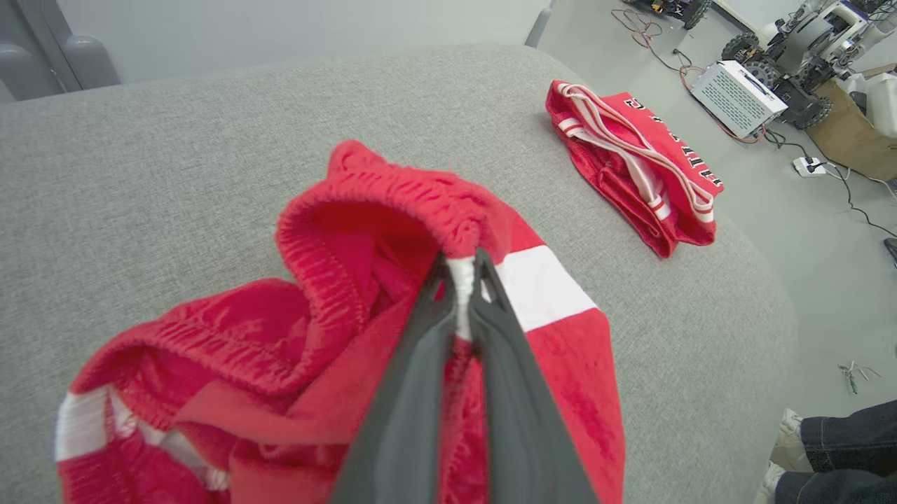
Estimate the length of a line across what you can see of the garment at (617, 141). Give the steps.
Physical size ≈ 18.7 cm
Endpoints: (559, 80), (713, 241)
Size in pixels = √((713 − 559)² + (241 − 80)²) = 223 px
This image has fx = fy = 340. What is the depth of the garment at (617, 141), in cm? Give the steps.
Distance = focal length × physical size / size in pixels = 340 × 18.7 / 223 = 28.5 cm
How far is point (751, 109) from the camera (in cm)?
141.8
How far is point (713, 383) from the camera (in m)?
0.244
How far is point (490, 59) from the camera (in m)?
0.395
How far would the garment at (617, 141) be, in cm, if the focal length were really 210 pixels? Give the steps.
Distance = focal length × physical size / size in pixels = 210 × 18.7 / 223 = 17.6 cm
